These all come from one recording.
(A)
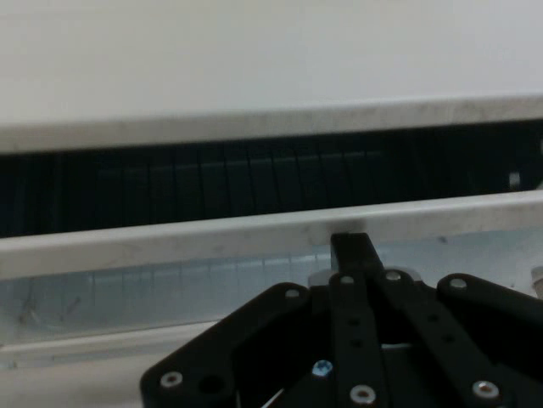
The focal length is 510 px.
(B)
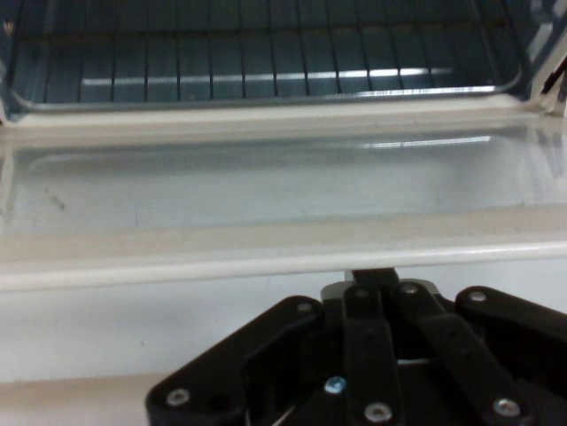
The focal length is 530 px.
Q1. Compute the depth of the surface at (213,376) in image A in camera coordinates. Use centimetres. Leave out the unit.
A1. 10.9

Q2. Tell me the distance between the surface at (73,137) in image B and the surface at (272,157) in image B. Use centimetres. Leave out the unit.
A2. 13.5

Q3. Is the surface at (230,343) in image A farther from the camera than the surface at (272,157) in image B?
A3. No.

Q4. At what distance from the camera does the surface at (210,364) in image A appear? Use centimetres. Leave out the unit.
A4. 11.3

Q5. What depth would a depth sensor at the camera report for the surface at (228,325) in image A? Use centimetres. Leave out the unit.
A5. 12.8

